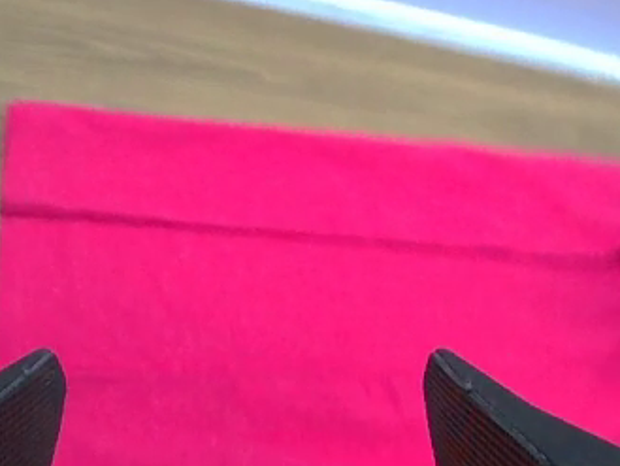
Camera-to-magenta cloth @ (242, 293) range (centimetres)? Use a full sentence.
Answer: The range from the camera to the magenta cloth is 42.9 centimetres.
